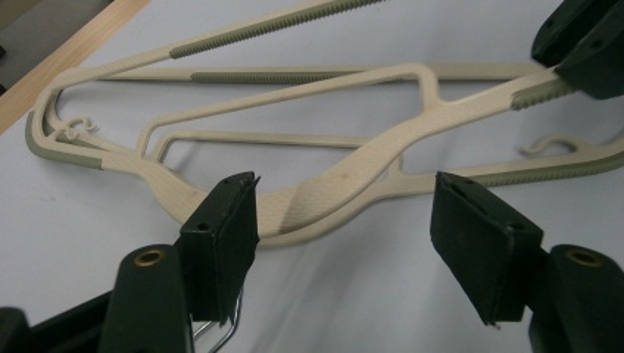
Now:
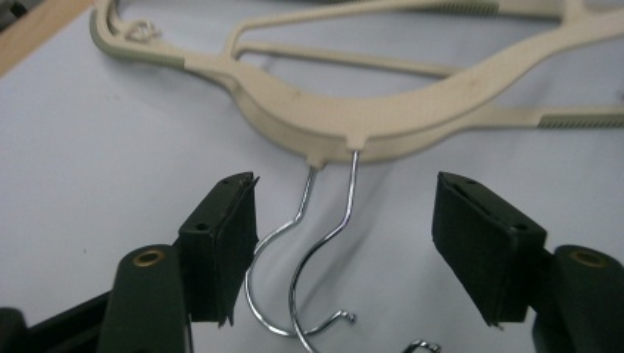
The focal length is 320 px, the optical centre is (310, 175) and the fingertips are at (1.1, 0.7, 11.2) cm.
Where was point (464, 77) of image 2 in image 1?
[336, 170]
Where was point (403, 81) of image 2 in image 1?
[319, 156]
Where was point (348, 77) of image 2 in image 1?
[267, 157]
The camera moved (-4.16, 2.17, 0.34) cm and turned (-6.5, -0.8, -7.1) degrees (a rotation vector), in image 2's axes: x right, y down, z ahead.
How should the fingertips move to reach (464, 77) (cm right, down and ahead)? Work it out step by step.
In image 1: (336, 170)
Lens distortion: small
Without the rotation = (336, 170) rotated by (6.5, 0.8, 7.1) degrees = (343, 137)
Disparity in x = 343 - 464 = -121 px
Pixels from centre = 343 - 310 = 33 px
Depth = (focal length · move right - pixels from centre · move ahead) / disparity = (320 · (-4.16) - 33 · 0.34) / (-121) = (-1331.2 - 11.22) / (-121) = -1342.42 / (-121) = 11.1 cm
Right of the camera = (x - centre x) · depth / focal length = (464 - 310) · 11.1 / 320 = 5.3 cm
Down from the camera = (y - centre y) · depth / focal length = (77 - 175) · 11.1 / 320 = -3.4 cm
Offset = (right, down, depth) - fingertips = (5.3, -3.4, 11.1) - (1.1, 0.7, 11.2) = (4.2, -4.1, -0.1) cm
Between the fingers? no
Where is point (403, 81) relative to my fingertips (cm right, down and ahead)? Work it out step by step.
In image 1: (319, 156)
Lens distortion: small
Without the rotation = (319, 156) rotated by (6.5, 0.8, 7.1) degrees = (328, 121)
Disparity in x = 328 - 403 = -75 px
Pixels from centre = 328 - 310 = 18 px
Depth = (focal length · move right - pixels from centre · move ahead) / disparity = (320 · (-4.16) - 18 · 0.34) / (-75) = (-1331.2 - 6.12) / (-75) = -1337.32 / (-75) = 17.8 cm
Right of the camera = (x - centre x) · depth / focal length = (403 - 310) · 17.8 / 320 = 5.2 cm
Down from the camera = (y - centre y) · depth / focal length = (81 - 175) · 17.8 / 320 = -5.2 cm
Offset = (right, down, depth) - fingertips = (5.2, -5.2, 17.8) - (1.1, 0.7, 11.2) = (4.1, -5.9, 6.6) cm
Between the fingers? no
